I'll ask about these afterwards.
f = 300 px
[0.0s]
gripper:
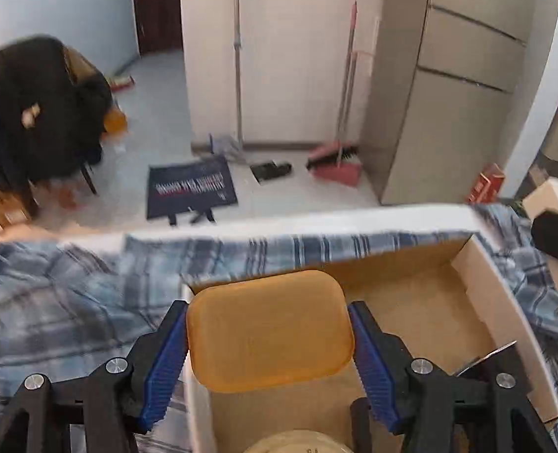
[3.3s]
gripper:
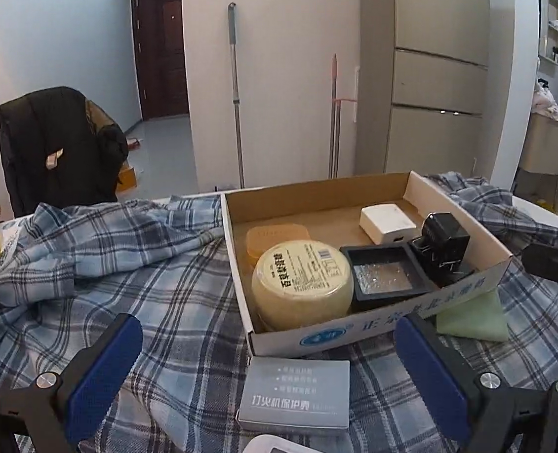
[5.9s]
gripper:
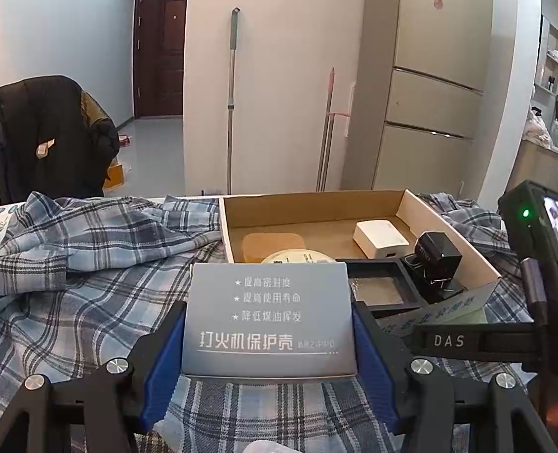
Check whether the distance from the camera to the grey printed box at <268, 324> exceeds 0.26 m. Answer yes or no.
No.
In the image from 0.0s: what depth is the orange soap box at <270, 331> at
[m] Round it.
0.11 m.
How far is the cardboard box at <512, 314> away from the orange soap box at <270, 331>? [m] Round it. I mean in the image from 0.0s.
0.21 m.
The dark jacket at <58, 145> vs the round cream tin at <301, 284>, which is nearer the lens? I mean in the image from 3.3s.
The round cream tin.
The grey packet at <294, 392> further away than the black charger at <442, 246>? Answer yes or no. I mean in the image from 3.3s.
No.
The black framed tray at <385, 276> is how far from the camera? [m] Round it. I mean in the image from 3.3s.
0.26 m.
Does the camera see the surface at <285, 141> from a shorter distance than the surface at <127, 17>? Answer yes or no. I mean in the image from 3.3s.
Yes.
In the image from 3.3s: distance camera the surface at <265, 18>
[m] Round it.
1.31 m.
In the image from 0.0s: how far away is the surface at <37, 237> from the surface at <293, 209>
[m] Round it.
1.30 m.
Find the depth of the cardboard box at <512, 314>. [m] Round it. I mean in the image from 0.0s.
0.18 m.
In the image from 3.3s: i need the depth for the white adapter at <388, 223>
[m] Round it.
0.30 m.
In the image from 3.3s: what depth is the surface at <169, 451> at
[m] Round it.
0.14 m.
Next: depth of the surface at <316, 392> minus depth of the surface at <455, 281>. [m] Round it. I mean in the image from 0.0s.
-0.06 m.
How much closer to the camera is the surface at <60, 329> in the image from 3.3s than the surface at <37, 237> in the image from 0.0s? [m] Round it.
0.96 m.
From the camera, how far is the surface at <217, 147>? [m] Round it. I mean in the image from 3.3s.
1.67 m.
